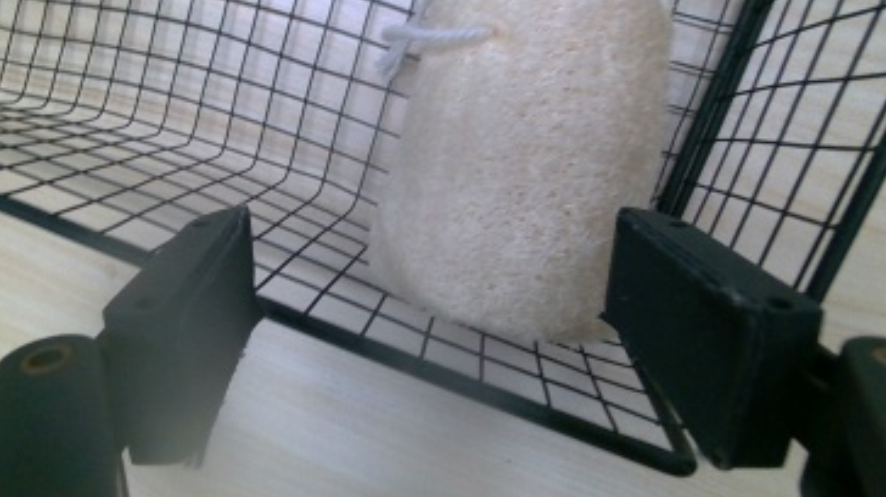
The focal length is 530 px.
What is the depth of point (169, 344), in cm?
6.5
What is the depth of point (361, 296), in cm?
19.2
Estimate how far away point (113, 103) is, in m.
0.206
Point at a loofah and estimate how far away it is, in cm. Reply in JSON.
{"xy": [526, 144], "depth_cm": 11.0}
